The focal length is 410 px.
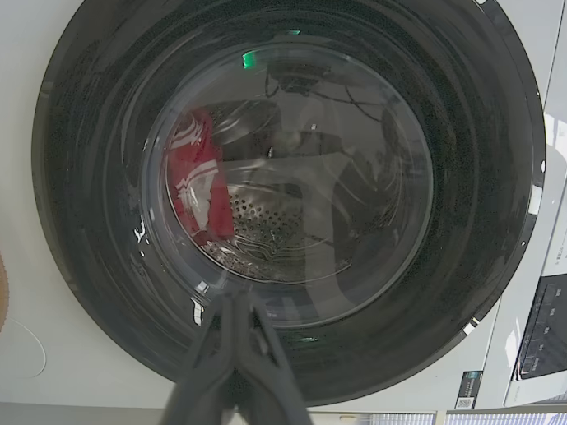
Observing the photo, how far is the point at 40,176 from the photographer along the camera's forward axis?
1.127 feet

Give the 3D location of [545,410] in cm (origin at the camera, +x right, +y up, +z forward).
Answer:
(86.7, -65.8, 134.4)

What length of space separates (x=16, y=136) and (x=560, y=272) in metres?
0.553

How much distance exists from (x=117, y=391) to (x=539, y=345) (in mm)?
505

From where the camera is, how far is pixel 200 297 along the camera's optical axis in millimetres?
436

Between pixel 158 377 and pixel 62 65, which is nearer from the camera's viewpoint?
pixel 62 65

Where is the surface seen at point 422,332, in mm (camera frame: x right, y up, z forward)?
(139, -121, 408)

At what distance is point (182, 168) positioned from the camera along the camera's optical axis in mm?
460

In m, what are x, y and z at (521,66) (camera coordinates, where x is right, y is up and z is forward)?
(0.172, 0.106, 0.306)

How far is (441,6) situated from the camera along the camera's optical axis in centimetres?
29.7

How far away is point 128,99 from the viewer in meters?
0.329

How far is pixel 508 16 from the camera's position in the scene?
1.050ft

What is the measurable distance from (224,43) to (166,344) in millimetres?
297

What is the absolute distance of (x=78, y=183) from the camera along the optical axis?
1.129 ft

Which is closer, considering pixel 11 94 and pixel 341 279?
pixel 11 94

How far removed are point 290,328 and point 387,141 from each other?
0.217 metres

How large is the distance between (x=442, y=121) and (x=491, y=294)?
0.168 metres

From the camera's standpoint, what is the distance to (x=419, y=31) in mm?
314

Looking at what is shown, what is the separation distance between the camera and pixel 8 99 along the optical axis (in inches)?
13.52

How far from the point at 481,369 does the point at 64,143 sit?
1.641ft

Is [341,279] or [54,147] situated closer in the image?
[54,147]
